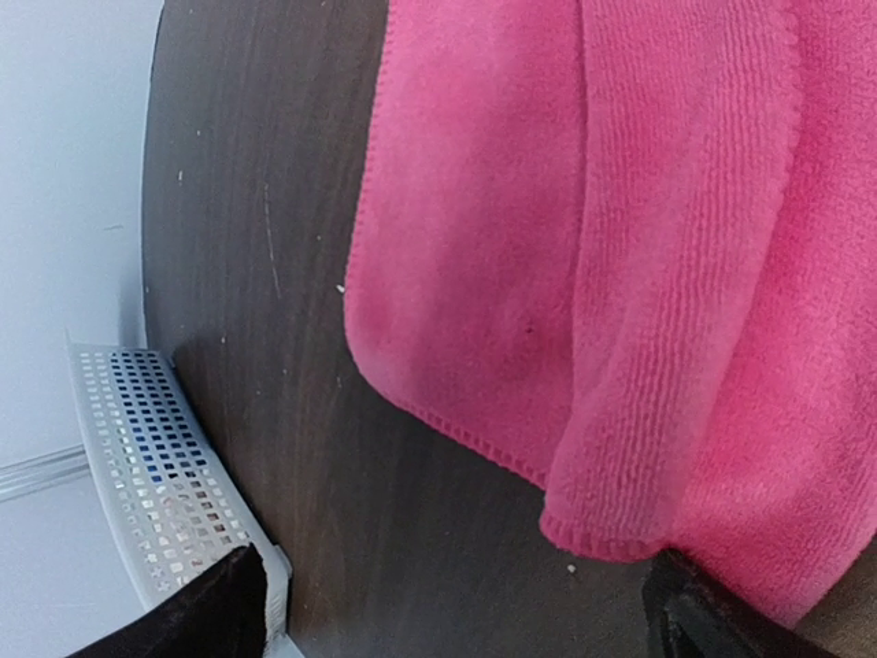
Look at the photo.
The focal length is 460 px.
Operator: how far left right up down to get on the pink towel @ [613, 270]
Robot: The in-plane displacement between the gripper axis and the pink towel amounts to 3.2 centimetres right and 6.3 centimetres up.
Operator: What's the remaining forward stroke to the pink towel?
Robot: The forward offset of the pink towel from the gripper's fingertips along the gripper's axis is 2.5 centimetres.
